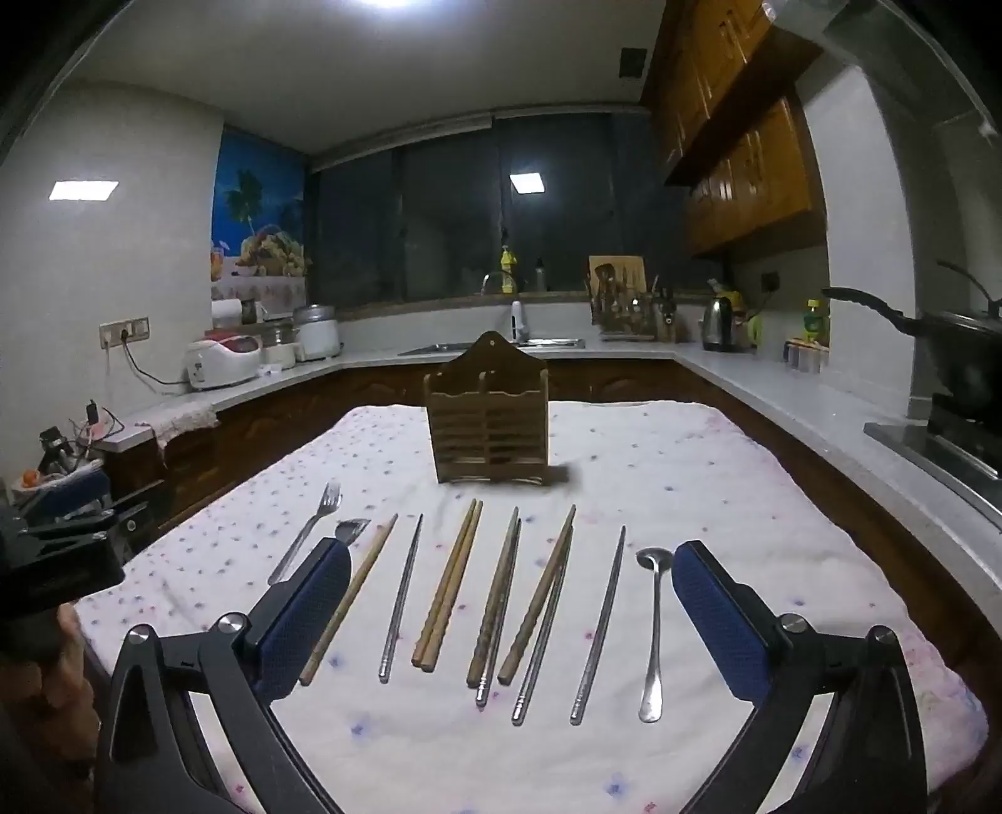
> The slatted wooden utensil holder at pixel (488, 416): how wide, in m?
approx. 0.15 m
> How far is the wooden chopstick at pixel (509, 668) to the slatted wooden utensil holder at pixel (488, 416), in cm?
approx. 30 cm
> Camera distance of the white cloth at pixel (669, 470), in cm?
approx. 48 cm
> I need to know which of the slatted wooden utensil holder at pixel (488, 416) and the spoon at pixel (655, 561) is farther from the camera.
the slatted wooden utensil holder
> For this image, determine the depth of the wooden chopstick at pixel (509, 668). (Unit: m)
approx. 0.21 m
